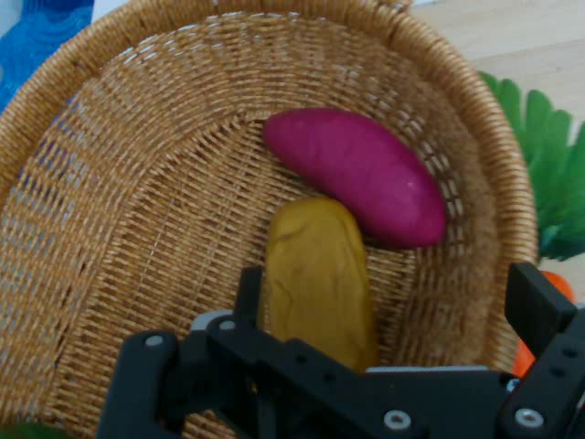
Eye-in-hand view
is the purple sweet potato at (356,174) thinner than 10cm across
yep
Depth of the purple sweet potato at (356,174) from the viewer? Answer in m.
roughly 0.263m
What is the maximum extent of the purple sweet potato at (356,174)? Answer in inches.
roughly 4.1in
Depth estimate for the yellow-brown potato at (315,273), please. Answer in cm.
roughly 24.4cm
